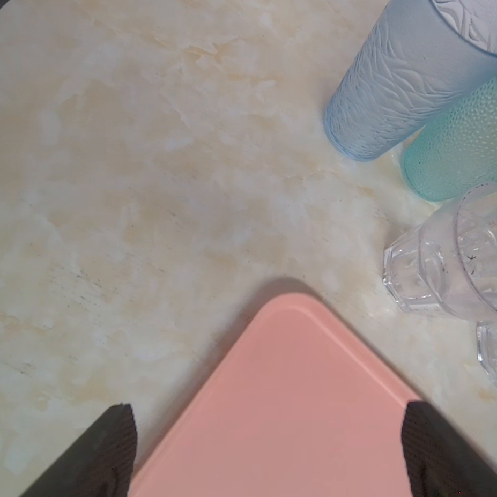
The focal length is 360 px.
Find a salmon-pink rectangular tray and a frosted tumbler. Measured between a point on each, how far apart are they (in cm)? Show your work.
Salmon-pink rectangular tray: pixel (273, 474), depth ≈ 23.0 cm
Frosted tumbler: pixel (440, 52), depth ≈ 20.0 cm
Difference across the image ≈ 25.6 cm
Depth difference = 23.0 - 20.0 = 3.0 cm
Total distance = √(difference across the image² + depth difference²) = √(25.6² + 3.0²) = 25.8 cm
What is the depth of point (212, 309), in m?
0.248
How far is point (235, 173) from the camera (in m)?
0.282
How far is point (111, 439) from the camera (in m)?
0.083
